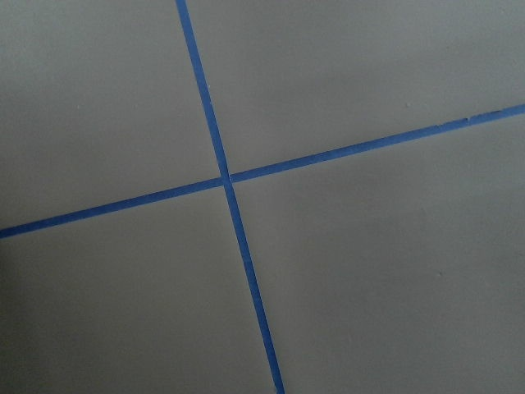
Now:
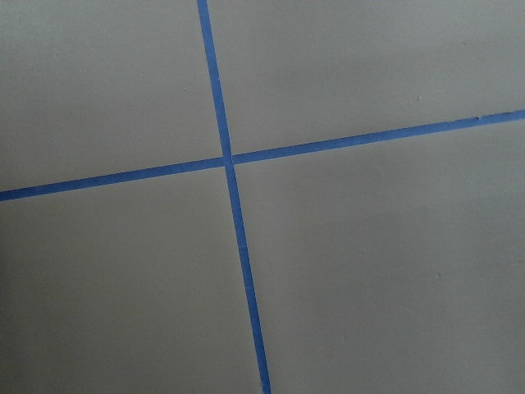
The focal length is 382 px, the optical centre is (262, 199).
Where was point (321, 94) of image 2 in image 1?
[311, 109]
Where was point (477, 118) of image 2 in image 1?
[466, 119]
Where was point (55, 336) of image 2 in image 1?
[77, 358]
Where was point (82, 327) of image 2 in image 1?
[102, 347]
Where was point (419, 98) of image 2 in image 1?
[407, 105]
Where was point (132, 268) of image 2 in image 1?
[144, 289]
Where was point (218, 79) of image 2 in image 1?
[210, 103]
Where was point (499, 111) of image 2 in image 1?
[488, 110]
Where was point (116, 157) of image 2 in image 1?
[120, 185]
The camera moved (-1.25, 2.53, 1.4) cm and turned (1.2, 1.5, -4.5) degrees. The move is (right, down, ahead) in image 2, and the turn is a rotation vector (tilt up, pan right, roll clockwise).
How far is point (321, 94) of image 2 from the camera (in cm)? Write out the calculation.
In image 1: (311, 109)
Lens distortion: small
With the camera's turn undone = (311, 109) rotated by (-1.2, -1.5, 4.5) degrees = (307, 121)
Shift in y = 121 - 94 = 27 px
Pixels from centre = 121 - 199 = -78 px
Depth = (focal length * move down - pixels from centre * move ahead) / shift = (382 * 2.53 - (-78) * 1.4) / 27 = (966.46 - (-109.2)) / 27 = 1075.66 / 27 = 39.8 cm
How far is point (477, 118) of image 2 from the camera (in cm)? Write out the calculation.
In image 1: (466, 119)
Lens distortion: small
With the camera's turn undone = (466, 119) rotated by (-1.2, -1.5, 4.5) degrees = (458, 144)
Shift in y = 144 - 118 = 26 px
Pixels from centre = 144 - 199 = -55 px
Depth = (focal length * move down - pixels from centre * move ahead) / shift = (382 * 2.53 - (-55) * 1.4) / 26 = (966.46 - (-77)) / 26 = 1043.46 / 26 = 40.1 cm
